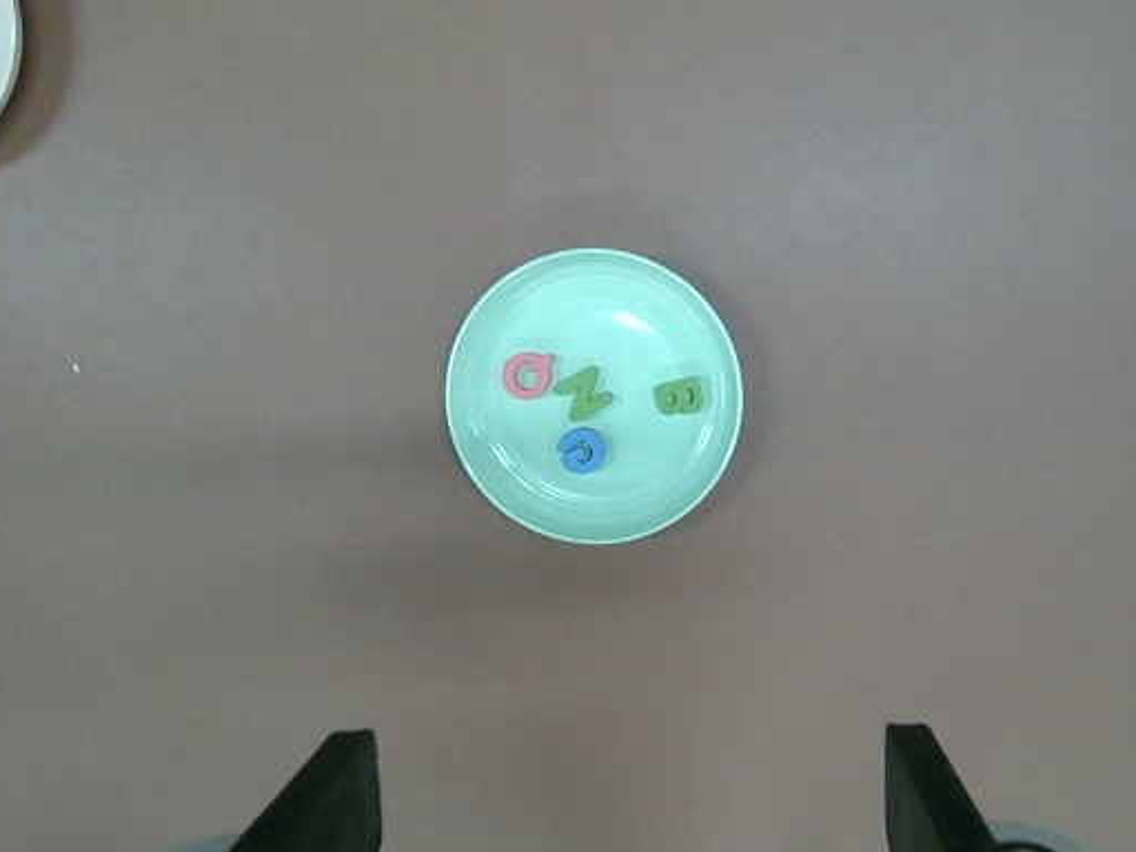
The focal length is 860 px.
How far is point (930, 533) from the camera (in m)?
0.605
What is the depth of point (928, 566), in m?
0.609
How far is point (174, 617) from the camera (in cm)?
62.8
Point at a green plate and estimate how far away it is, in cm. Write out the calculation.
Position in the image: (498, 449)
Endpoints: (444, 397), (744, 397)
Size in pixels = 744 - 444 = 300 px
True size ≈ 19.9 cm
Distance from the camera = focal length * true size / size in pixels = 860 * 19.9 / 300 = 57.0 cm
